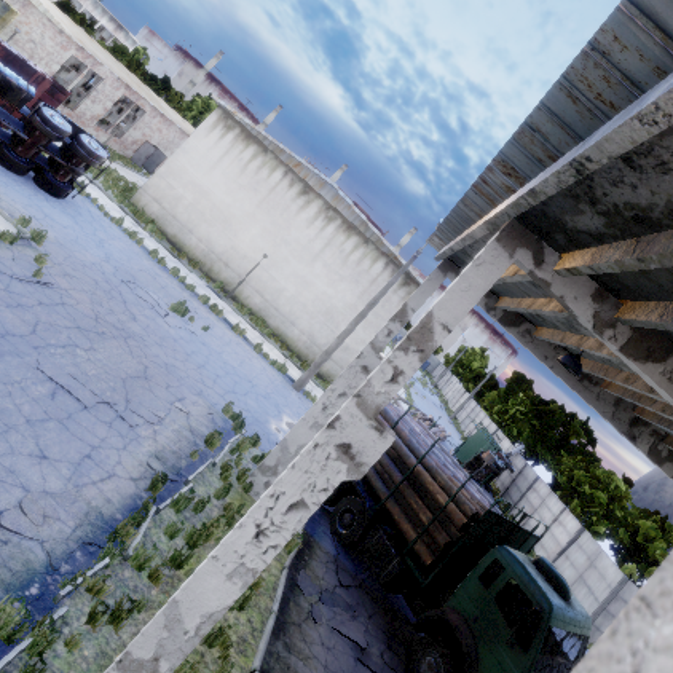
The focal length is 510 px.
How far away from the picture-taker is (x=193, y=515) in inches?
462

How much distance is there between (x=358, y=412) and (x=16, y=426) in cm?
695

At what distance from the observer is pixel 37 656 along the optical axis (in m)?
7.29

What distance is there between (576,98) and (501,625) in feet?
37.6

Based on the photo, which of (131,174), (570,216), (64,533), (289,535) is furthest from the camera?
(131,174)

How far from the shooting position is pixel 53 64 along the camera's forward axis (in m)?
31.8

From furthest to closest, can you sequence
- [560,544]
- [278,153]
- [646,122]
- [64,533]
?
[560,544] > [278,153] > [64,533] > [646,122]

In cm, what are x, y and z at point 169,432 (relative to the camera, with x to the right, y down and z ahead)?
(-402, 227, 1375)

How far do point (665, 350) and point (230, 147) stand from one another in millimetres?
28279

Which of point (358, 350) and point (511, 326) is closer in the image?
point (511, 326)

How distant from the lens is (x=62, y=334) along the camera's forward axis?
1390 cm

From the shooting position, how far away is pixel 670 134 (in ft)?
9.06

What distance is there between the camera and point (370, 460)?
6.60m

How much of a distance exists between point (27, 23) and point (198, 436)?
103 feet

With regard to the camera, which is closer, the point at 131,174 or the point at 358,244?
the point at 358,244

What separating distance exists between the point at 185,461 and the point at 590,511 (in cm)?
3143

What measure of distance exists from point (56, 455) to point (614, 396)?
12.7 meters

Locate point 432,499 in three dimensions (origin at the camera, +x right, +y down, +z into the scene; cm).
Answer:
(260, 415, 1364)

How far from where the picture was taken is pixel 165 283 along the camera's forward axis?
23.7 meters

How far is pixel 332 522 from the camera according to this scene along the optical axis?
15744mm

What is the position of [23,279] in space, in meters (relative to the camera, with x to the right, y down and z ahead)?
(-8.15, -1.64, 14.59)

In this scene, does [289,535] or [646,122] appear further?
[289,535]

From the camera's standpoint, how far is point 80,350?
13.9 metres
